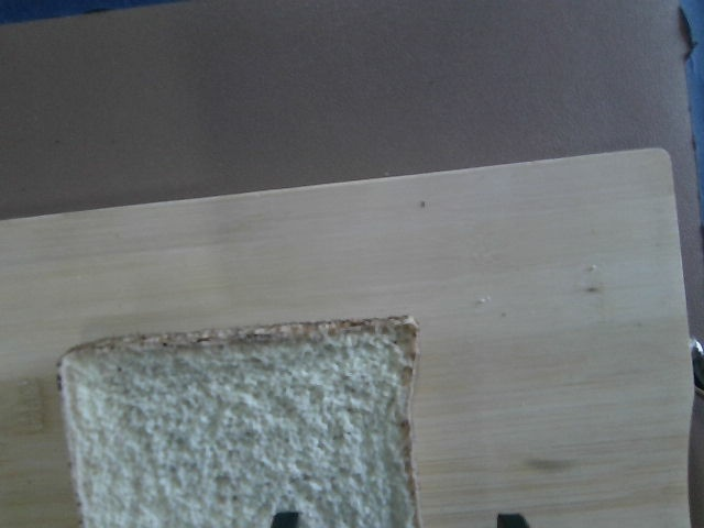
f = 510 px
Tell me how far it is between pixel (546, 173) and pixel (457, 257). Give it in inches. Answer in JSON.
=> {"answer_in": 1.6}
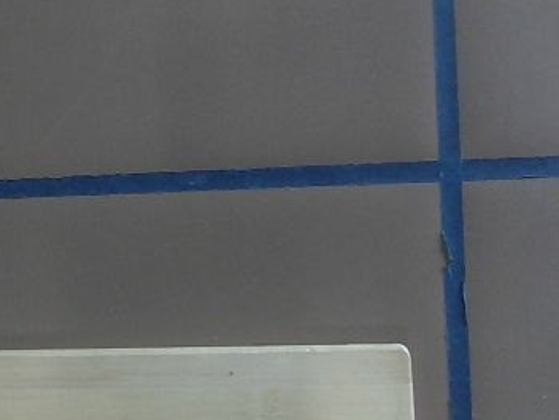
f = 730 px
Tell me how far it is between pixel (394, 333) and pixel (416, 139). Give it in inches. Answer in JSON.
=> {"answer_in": 3.6}
